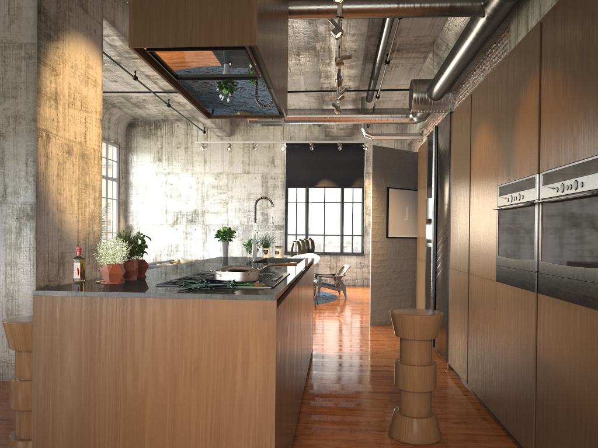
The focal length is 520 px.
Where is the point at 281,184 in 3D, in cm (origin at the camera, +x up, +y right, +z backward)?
(178, -56, -1639)

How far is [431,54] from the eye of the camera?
10432 millimetres

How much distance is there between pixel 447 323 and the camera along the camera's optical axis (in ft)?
20.0

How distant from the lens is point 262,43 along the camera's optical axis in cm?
278

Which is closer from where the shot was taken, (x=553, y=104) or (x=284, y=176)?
(x=553, y=104)

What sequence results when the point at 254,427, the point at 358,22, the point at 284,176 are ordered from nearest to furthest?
the point at 254,427 → the point at 358,22 → the point at 284,176

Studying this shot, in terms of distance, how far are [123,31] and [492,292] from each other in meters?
6.92

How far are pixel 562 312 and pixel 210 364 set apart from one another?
2.06 meters

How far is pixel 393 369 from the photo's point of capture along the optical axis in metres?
6.04

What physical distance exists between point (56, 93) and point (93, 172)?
46.0 inches

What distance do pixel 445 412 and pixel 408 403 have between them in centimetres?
83

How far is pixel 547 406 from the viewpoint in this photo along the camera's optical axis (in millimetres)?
3243

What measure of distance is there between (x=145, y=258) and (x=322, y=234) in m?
5.78

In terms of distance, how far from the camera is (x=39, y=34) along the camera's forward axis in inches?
212

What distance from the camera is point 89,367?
2614 mm

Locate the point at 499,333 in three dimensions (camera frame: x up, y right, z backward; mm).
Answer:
(-760, 1629, -4215)

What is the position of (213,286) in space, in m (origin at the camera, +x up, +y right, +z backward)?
(-0.25, -0.47, -2.81)

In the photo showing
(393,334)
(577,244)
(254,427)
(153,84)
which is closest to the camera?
(254,427)

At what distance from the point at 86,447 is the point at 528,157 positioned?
130 inches

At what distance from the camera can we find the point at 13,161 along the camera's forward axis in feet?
17.6

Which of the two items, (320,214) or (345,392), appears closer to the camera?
(345,392)

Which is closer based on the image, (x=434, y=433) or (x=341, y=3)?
(x=434, y=433)

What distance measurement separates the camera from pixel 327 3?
626 centimetres
